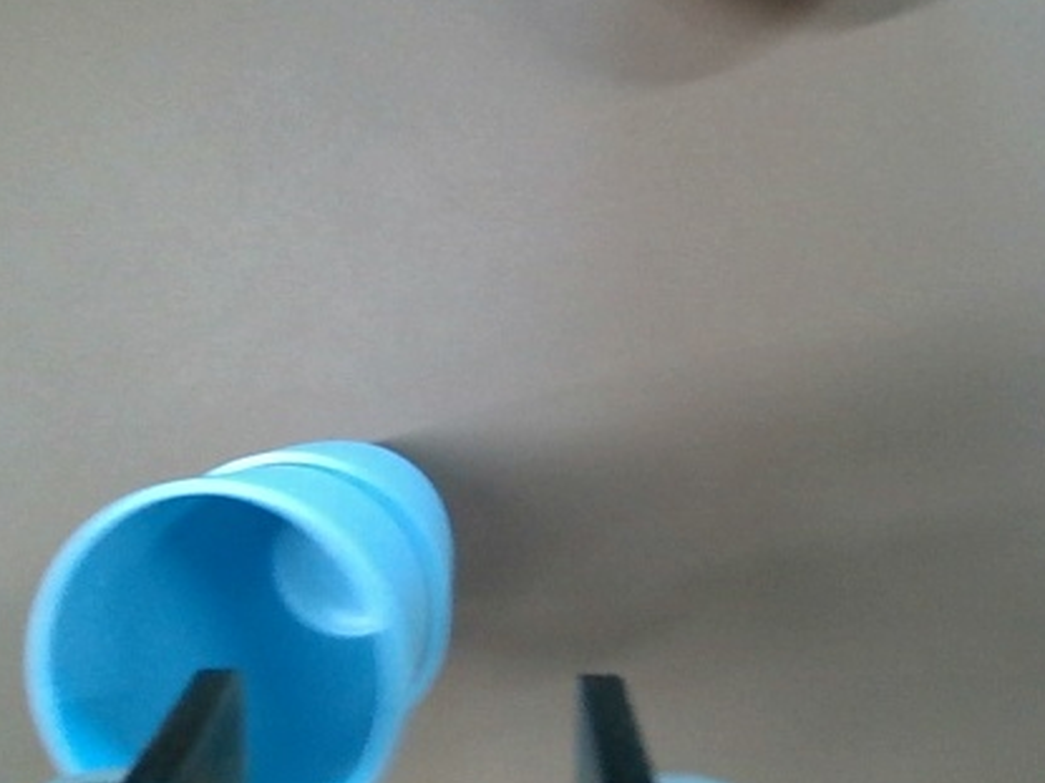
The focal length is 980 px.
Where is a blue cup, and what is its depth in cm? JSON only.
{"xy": [290, 567], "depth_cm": 30.2}
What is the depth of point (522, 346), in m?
0.34
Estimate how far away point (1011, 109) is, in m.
0.33
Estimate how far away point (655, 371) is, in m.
0.34
